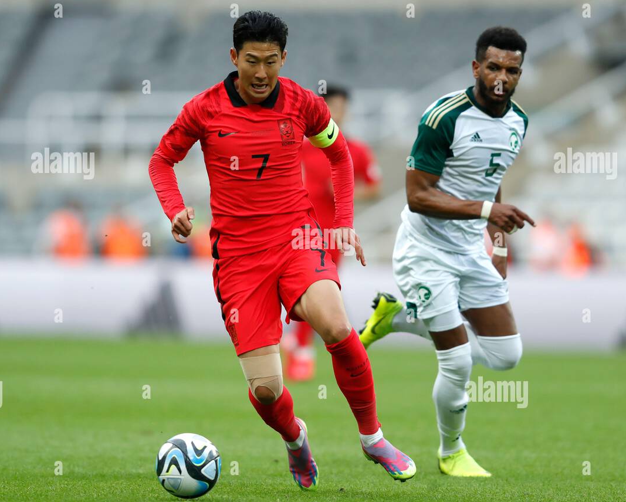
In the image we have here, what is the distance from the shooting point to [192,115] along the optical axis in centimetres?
634

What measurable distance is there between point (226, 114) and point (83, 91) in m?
28.2

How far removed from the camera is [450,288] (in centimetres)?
713

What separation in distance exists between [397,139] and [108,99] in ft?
31.5

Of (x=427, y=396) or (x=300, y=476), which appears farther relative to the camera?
(x=427, y=396)

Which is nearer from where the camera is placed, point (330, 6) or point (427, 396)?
point (427, 396)

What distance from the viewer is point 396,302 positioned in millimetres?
7636

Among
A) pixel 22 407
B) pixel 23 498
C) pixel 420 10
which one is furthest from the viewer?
pixel 420 10

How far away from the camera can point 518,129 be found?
23.9 ft

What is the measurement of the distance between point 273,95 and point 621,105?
69.8ft

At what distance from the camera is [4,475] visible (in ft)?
22.3

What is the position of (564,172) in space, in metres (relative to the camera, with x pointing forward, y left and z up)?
(25.59, -5.39, 1.68)

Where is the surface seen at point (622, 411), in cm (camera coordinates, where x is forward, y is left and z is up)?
(1083, -282, -146)

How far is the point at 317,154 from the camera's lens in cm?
1201

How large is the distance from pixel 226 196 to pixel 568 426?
15.1 ft

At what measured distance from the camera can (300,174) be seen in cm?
665

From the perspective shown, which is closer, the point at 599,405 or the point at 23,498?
the point at 23,498

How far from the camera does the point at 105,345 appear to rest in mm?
17697

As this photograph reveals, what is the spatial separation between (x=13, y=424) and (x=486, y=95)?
187 inches

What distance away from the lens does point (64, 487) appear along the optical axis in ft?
20.9

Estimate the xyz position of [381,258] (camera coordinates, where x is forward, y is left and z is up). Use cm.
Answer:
(2291, -131, -14)

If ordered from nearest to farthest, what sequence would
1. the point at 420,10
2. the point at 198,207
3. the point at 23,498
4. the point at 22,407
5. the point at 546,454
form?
1. the point at 23,498
2. the point at 546,454
3. the point at 22,407
4. the point at 198,207
5. the point at 420,10

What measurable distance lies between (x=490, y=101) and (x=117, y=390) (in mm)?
6180
